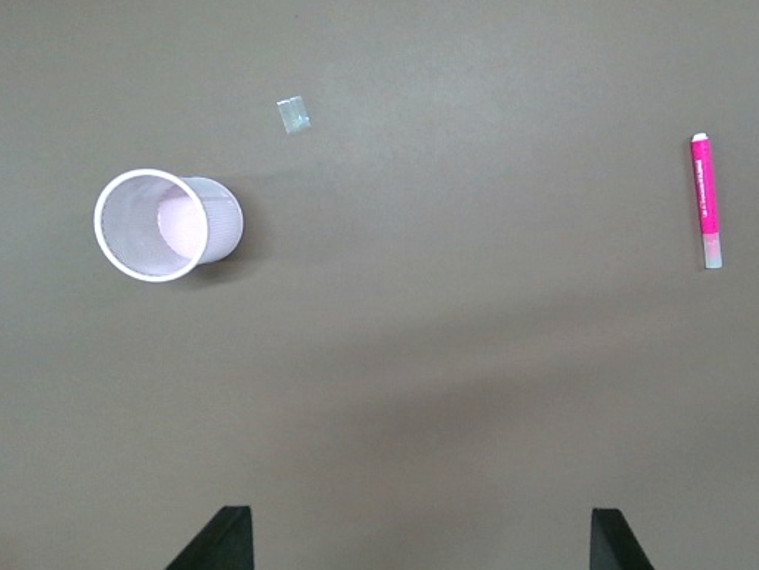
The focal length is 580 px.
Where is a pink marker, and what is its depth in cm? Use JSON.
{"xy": [700, 141], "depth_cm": 53.4}
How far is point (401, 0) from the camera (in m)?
0.505
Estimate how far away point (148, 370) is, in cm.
57.1
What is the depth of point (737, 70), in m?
0.526
